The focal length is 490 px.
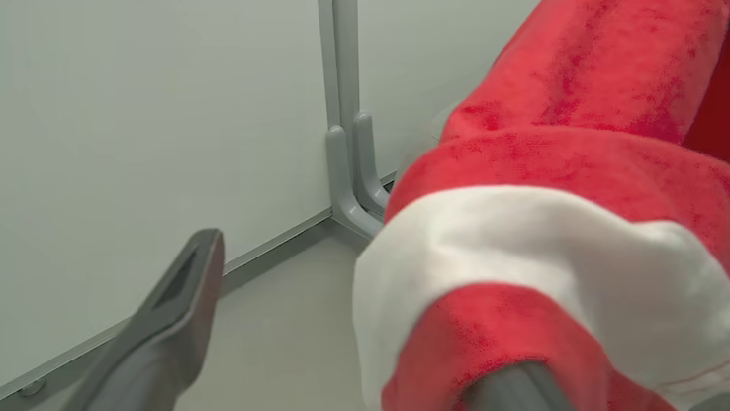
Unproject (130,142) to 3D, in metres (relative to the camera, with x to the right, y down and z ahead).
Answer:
(-0.326, -0.090, 0.643)

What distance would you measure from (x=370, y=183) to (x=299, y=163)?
17.8 centimetres

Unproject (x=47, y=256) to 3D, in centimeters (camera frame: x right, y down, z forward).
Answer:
(-44.1, 6.9, 61.3)

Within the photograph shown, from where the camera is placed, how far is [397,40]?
3.038 ft

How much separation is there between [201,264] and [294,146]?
0.763 metres

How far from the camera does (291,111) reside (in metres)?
0.816

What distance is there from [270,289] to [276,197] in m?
0.177

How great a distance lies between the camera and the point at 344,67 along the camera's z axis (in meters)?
0.865

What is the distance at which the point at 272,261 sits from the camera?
0.953 m

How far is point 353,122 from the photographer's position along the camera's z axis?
0.920 m

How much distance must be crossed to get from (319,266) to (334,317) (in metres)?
0.142

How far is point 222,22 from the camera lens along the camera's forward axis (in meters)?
0.679

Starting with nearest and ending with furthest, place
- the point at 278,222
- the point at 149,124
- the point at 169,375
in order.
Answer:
the point at 169,375 < the point at 149,124 < the point at 278,222

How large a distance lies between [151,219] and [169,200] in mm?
40

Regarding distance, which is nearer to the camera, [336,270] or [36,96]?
[36,96]

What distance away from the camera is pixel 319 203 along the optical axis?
944 millimetres

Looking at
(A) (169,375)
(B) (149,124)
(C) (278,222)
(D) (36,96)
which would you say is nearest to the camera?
(A) (169,375)

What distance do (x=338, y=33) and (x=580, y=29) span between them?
71.7 cm

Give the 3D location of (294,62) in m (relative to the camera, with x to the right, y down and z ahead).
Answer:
(-0.115, -0.229, 0.787)

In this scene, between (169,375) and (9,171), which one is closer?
(169,375)

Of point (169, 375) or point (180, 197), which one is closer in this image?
point (169, 375)

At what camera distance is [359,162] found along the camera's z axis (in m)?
0.962

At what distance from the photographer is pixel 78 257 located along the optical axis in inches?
25.38
